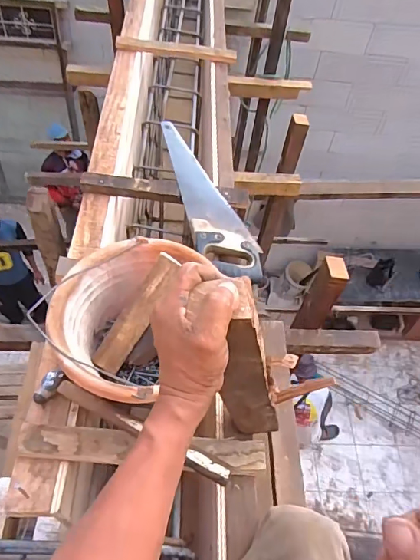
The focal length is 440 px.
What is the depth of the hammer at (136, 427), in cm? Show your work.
Edges: (39, 386), (230, 472)
Physical span parallel to the image plane ≈ 28.9 cm
Span in the image = sqrt((230 - 39)^2 + (472 - 386)^2) = 209 px
Distance from the camera = focal length * physical span / span in the image = 440 * 28.9 / 209 = 60.8 cm
